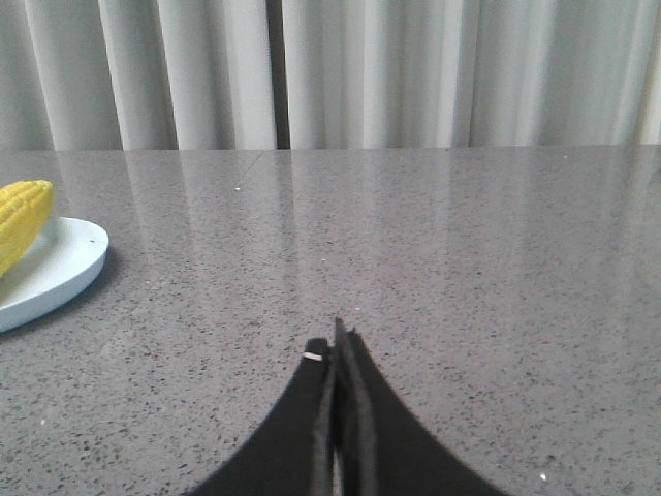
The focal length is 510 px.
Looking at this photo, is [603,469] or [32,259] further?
[32,259]

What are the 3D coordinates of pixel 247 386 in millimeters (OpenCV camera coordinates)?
(-41, 77, 261)

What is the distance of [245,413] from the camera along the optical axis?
0.243m

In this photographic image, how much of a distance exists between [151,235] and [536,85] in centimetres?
55.5

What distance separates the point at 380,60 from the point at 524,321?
0.492 metres

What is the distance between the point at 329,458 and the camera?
74 millimetres

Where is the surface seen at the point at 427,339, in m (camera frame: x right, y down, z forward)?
(0.058, 0.060, 0.295)

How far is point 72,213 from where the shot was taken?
520 millimetres

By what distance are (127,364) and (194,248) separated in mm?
157

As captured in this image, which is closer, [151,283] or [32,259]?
[151,283]

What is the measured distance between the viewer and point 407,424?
0.078m

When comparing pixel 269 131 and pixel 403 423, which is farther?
pixel 269 131

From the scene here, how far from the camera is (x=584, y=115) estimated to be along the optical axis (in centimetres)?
73.7

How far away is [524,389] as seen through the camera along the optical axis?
0.254m

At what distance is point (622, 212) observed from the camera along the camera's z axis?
1.575ft

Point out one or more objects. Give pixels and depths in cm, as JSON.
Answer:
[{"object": "plate", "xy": [62, 264], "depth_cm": 40.0}, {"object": "corn", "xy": [21, 219], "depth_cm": 38.2}]

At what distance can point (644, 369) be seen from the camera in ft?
0.869

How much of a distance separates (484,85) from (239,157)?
0.365 metres
